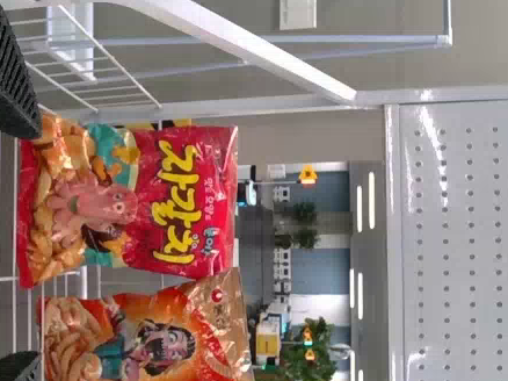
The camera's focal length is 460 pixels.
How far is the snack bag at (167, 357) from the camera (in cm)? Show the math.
Real span: about 20.8 cm
Edges: (45, 376), (248, 346)
Apparent span = sqrt((248 - 45)^2 + (376 - 346)^2) = 205 px
Depth = focal length * real span / apparent span = 460 * 20.8 / 205 = 46.7 cm
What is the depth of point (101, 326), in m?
0.469
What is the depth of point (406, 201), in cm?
46.8
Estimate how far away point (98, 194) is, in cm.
41.8
